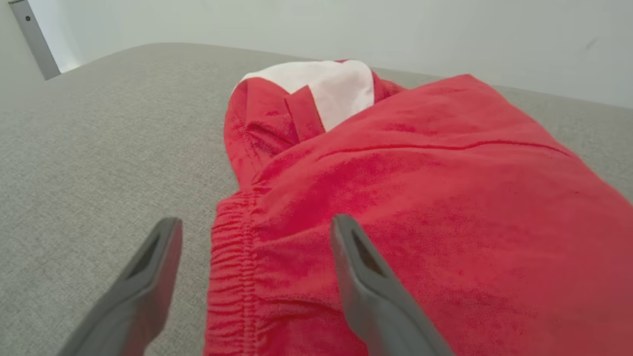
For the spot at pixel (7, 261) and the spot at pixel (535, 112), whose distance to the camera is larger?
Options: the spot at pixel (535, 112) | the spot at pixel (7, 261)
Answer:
the spot at pixel (535, 112)
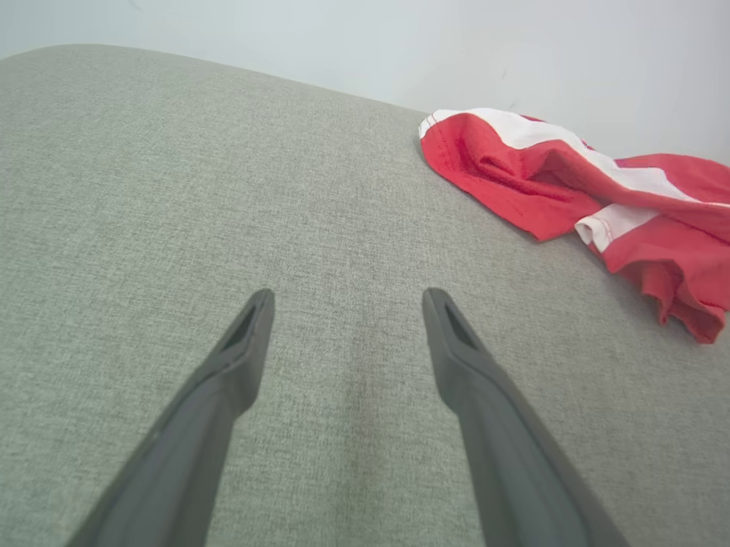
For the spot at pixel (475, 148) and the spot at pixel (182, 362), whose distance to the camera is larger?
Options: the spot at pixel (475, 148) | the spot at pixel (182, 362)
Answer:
the spot at pixel (475, 148)
